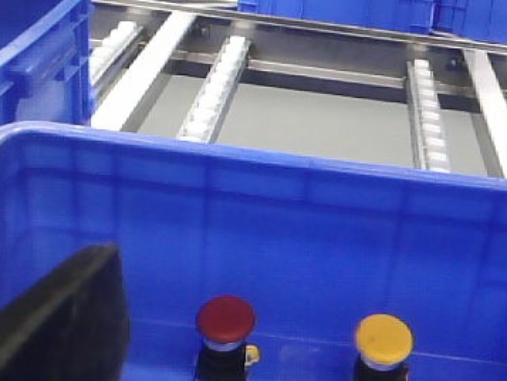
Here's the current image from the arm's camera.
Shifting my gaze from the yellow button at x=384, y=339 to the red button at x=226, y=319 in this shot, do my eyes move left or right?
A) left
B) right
A)
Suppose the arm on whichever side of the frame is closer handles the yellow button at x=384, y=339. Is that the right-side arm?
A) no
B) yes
B)
